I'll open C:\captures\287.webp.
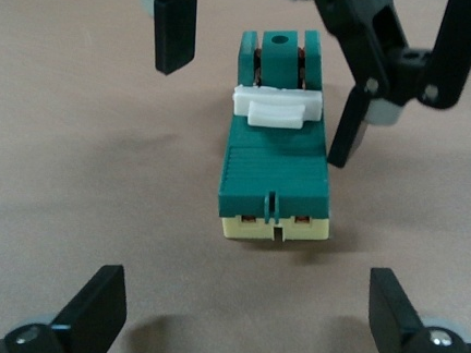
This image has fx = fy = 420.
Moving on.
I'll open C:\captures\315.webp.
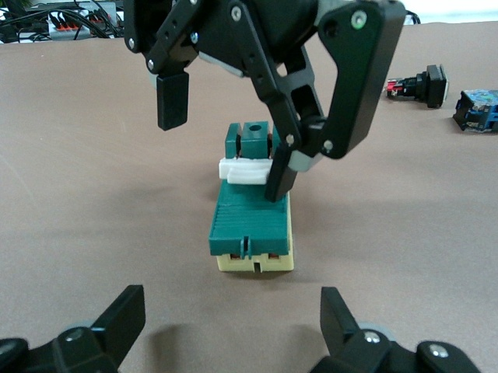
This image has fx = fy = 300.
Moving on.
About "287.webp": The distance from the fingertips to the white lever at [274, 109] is 2.9 inches.
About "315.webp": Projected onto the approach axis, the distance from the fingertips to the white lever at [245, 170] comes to 0.9 inches.
